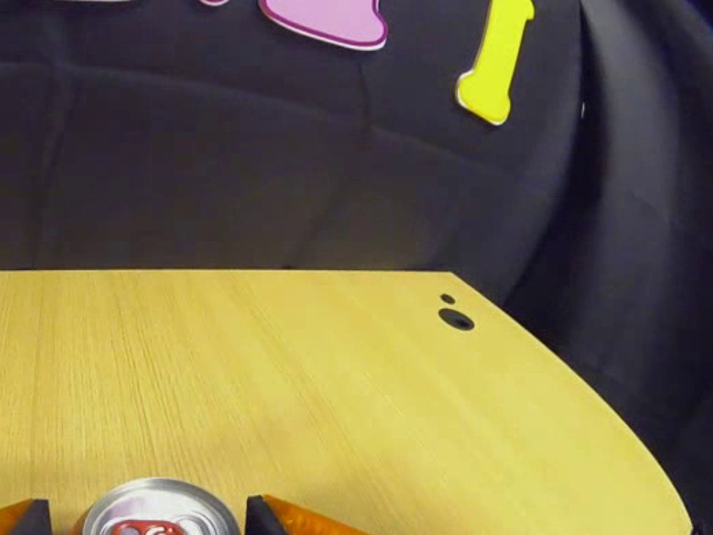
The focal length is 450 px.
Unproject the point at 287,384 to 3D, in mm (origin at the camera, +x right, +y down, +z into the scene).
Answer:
(-59, 120, 384)

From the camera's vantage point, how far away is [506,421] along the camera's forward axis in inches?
18.08

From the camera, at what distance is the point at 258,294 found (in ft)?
1.69

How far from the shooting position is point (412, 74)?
0.51 metres

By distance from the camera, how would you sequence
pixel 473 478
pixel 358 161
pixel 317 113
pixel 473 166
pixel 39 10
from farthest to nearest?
pixel 473 166 → pixel 358 161 → pixel 317 113 → pixel 473 478 → pixel 39 10

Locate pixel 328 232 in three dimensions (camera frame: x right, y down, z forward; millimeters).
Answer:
(-36, -52, 588)

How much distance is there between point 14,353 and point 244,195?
0.31 m

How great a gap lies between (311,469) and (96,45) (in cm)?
43.8

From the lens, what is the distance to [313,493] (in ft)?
0.92

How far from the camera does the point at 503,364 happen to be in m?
0.58

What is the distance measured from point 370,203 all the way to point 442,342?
0.731 ft

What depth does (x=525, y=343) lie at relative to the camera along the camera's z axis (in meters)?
0.68

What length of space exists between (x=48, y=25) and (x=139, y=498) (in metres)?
0.40

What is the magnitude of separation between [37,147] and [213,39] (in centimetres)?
20.7

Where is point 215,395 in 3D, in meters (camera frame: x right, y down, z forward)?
(-0.112, 0.121, 0.336)

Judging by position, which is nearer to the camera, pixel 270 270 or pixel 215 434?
pixel 215 434

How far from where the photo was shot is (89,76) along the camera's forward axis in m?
0.31

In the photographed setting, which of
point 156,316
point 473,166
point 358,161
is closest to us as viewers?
point 156,316

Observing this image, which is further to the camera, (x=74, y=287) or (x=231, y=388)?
(x=74, y=287)

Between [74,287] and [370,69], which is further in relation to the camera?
[370,69]

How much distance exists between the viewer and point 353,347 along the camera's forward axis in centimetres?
48.2

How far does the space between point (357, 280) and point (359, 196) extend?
5.73 inches

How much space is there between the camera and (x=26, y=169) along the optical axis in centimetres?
32.0
